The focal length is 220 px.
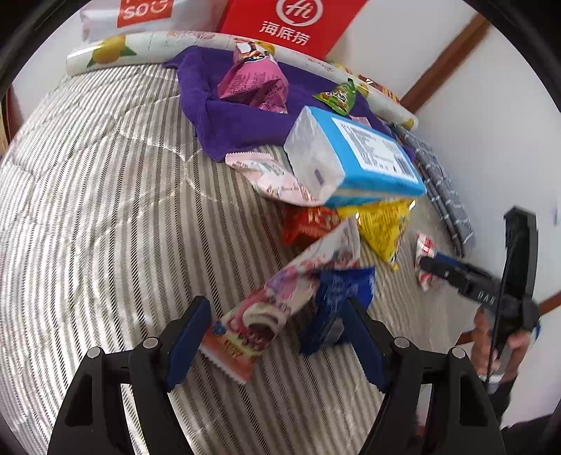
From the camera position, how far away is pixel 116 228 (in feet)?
0.37

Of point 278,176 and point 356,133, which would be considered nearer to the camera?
point 278,176

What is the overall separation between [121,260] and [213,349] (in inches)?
3.04

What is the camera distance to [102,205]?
0.11 m

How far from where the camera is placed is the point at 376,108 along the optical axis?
0.42 metres

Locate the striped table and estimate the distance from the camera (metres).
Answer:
(105, 195), 0.117 metres

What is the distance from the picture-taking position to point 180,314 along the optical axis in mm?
111

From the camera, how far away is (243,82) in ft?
0.53

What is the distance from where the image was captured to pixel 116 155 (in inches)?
5.19

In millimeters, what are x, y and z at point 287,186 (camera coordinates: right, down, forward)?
(8, -42, 156)

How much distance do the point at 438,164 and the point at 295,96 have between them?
455 millimetres

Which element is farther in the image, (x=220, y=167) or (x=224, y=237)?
(x=220, y=167)

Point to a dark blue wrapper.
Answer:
(340, 298)

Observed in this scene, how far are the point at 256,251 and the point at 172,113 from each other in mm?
172

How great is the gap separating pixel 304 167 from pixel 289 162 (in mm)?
29

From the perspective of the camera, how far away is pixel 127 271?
0.349 ft

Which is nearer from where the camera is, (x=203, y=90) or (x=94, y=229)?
(x=94, y=229)

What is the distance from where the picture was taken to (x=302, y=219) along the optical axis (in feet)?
0.49

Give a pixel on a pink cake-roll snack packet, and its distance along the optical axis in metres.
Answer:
(280,300), 0.114 metres

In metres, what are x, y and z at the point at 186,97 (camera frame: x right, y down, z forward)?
(-0.075, -0.121, 0.138)
